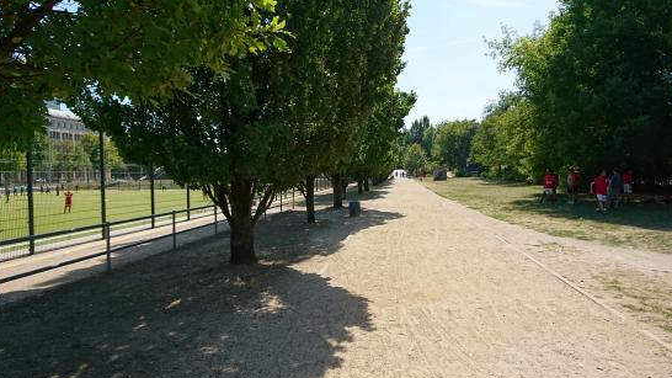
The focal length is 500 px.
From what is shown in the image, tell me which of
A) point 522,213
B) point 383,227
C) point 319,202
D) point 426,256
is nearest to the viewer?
point 426,256

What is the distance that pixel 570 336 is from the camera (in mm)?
6176

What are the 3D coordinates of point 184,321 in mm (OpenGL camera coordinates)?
(-2135, -1866, -6998)

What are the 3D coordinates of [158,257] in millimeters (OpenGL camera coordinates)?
(-4457, -1726, -12461)

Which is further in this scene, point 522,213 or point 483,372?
point 522,213

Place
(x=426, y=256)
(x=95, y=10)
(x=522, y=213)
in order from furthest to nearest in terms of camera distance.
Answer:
(x=522, y=213) → (x=426, y=256) → (x=95, y=10)

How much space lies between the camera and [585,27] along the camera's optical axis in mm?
27926

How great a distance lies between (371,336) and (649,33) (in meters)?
27.6

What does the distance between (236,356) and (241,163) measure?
4.21 m

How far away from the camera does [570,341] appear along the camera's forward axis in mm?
5998

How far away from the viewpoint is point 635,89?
2604 cm

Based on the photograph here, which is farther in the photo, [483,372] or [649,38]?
[649,38]

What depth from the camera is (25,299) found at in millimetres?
8309

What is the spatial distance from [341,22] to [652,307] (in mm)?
8166

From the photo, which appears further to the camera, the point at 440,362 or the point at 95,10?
the point at 440,362

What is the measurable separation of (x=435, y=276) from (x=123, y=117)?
650 cm

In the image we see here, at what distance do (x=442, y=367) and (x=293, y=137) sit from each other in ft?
18.6

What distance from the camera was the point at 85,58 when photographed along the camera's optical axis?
371cm

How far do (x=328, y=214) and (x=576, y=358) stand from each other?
1874 centimetres

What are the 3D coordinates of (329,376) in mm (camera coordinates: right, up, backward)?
(-70, -1880, -5053)

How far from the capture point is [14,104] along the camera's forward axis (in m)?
3.94

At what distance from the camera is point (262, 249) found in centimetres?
1380

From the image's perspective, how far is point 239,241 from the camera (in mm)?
11053
